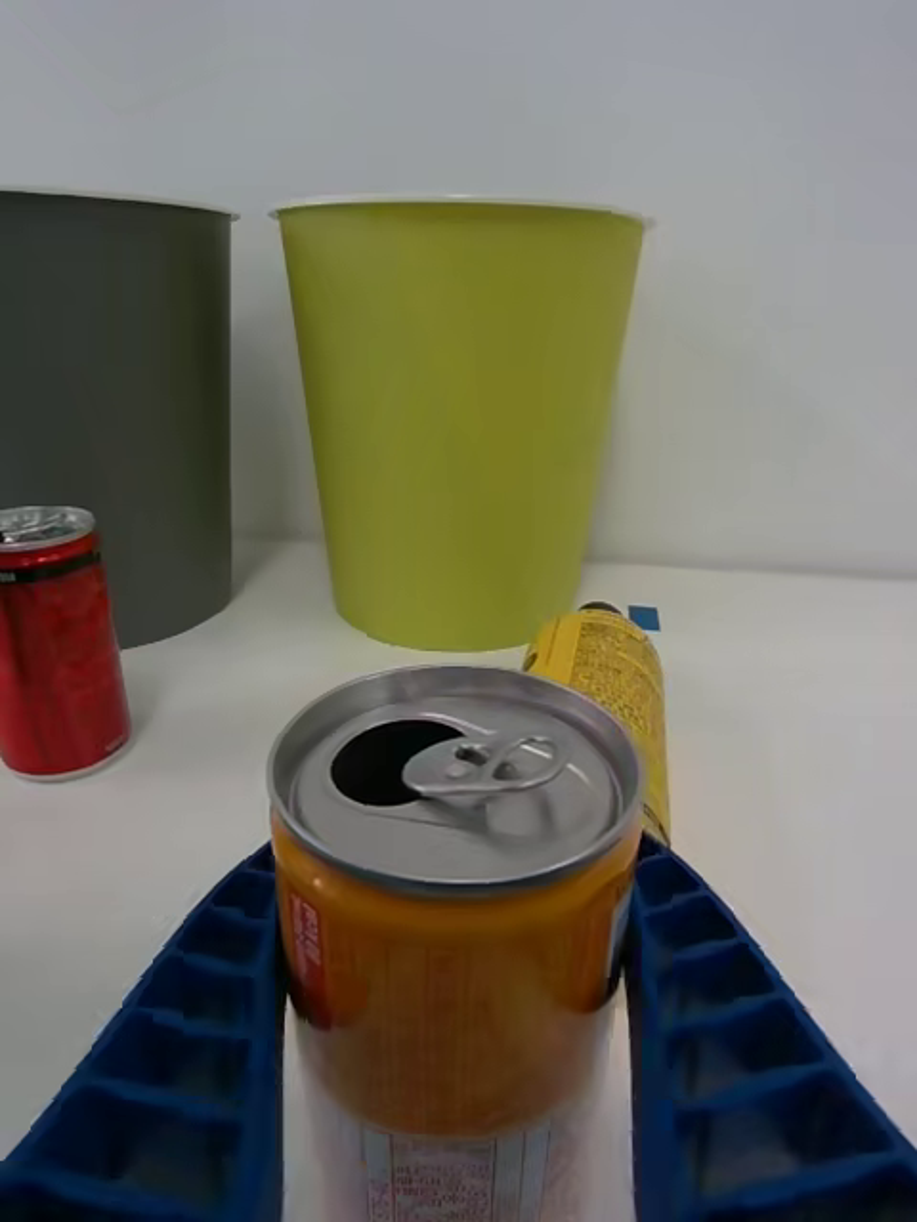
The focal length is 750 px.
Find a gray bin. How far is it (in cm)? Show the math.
Pixel: (115, 350)
Edges: (114, 606), (116, 199)
Size in the image = √((116 - 114)² + (606 - 199)²) = 407 px
Actual size ≈ 19.8 cm
Distance = focal length · actual size / size in the image = 750 · 19.8 / 407 = 36.5 cm
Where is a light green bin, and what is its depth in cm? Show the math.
Pixel: (457, 401)
Edges: (460, 201), (460, 650)
Size in the image = 650 - 201 = 449 px
Actual size ≈ 22.6 cm
Distance = focal length · actual size / size in the image = 750 · 22.6 / 449 = 37.8 cm
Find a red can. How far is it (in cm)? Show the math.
Pixel: (62, 684)
Edges: (64, 508), (64, 778)
Size in the image = 778 - 508 = 270 px
Actual size ≈ 11.2 cm
Distance = focal length · actual size / size in the image = 750 · 11.2 / 270 = 31.1 cm
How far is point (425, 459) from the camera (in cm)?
38.0
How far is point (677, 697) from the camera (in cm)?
39.0
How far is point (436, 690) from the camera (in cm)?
12.6
